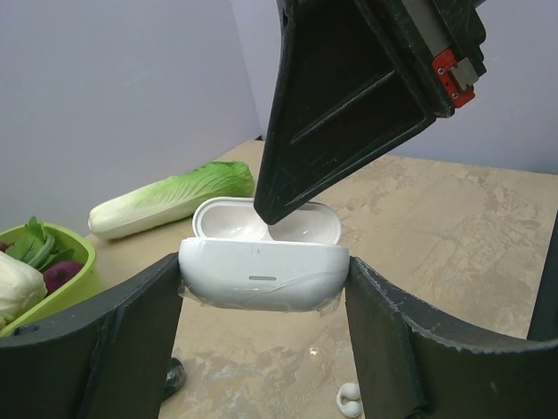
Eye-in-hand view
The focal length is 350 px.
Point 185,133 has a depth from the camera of 0.804m.
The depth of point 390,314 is 0.091m.
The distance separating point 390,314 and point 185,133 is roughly 0.780m.
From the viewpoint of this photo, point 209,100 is 0.835m away.
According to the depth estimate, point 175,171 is 0.804m from the camera.
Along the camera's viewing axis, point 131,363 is 0.096m out.
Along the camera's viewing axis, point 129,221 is 0.604m out.
